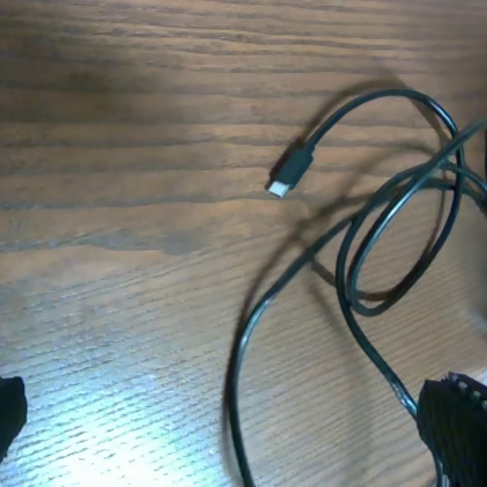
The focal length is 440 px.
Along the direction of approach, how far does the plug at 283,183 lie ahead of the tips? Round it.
That'd be 14 cm.
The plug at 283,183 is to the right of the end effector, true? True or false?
true
